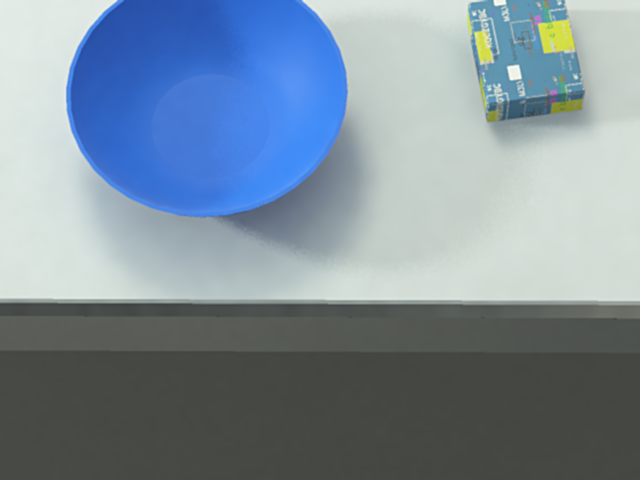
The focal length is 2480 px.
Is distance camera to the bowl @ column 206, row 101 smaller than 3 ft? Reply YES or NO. NO.
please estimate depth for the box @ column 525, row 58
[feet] Close to 5.5 ft.
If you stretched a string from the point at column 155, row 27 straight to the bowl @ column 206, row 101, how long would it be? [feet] Close to 0.2 ft.
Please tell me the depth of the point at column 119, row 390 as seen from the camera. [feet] About 4.5 ft from the camera.
